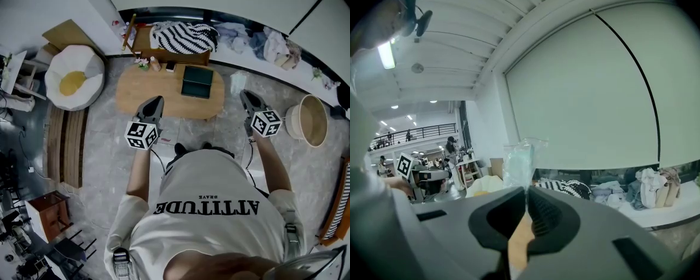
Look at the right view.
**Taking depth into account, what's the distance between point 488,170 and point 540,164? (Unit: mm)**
roughly 1643 mm

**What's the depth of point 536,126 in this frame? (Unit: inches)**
Roughly 50.6 in.

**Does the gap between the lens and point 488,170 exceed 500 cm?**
no

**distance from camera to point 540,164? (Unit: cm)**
Roughly 134.4 cm.

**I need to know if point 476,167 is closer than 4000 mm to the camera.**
yes

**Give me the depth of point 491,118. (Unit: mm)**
Point 491,118 sits about 1760 mm away.

